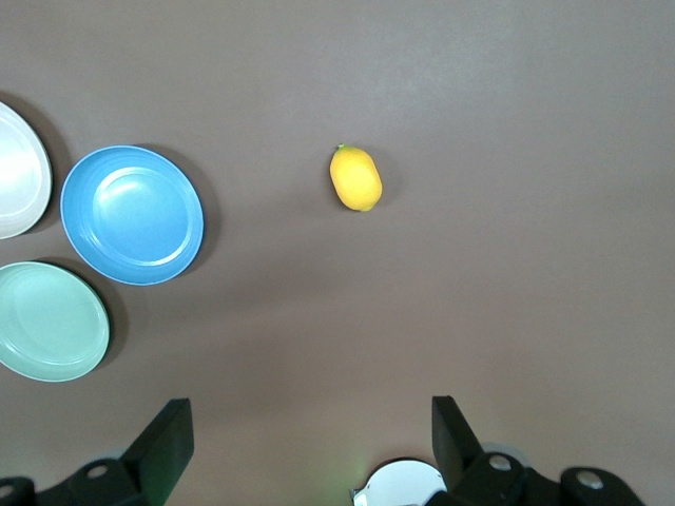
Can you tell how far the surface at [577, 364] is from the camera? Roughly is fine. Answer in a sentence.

It's about 64 cm away.

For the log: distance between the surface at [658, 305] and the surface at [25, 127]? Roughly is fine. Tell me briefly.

Best guess: 94 cm.

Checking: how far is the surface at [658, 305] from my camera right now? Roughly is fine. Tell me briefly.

Maybe 61 cm.

